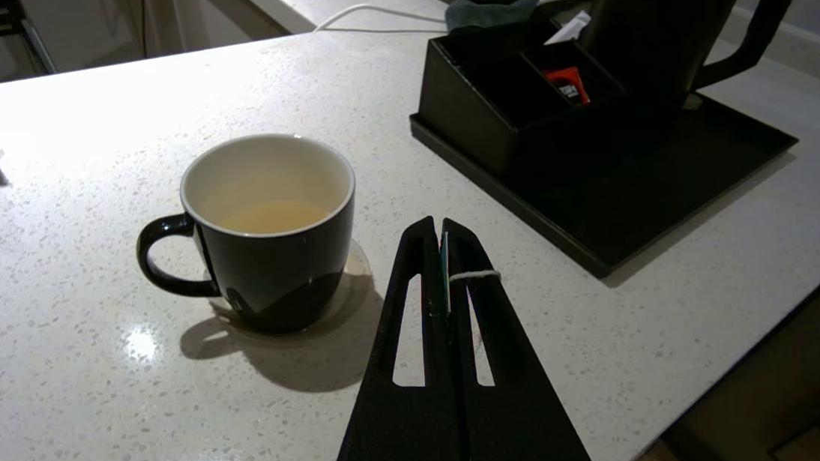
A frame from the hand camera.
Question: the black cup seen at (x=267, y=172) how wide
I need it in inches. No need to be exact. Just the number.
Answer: 4

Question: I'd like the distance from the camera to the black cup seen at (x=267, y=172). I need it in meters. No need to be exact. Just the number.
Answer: 0.29

